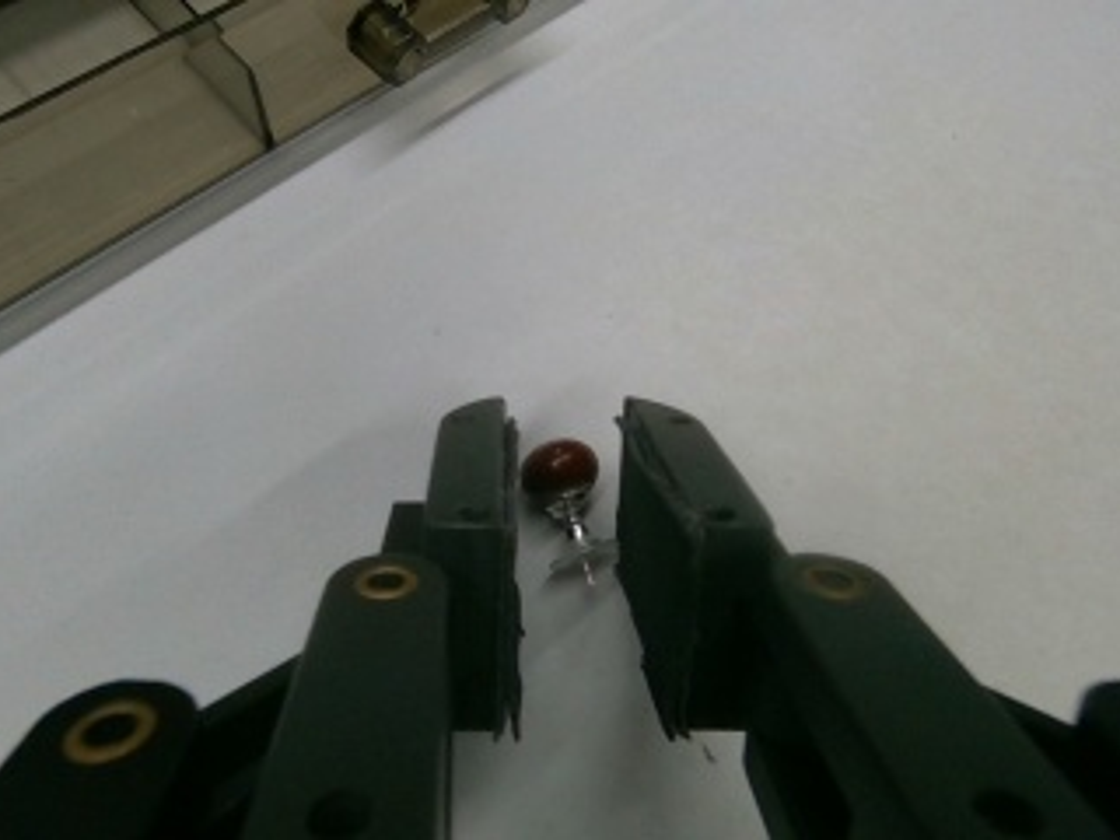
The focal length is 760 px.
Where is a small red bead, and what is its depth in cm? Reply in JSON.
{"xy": [561, 463], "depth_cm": 10.3}
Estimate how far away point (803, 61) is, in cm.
15.6
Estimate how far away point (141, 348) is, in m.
0.123
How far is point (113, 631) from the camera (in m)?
0.105
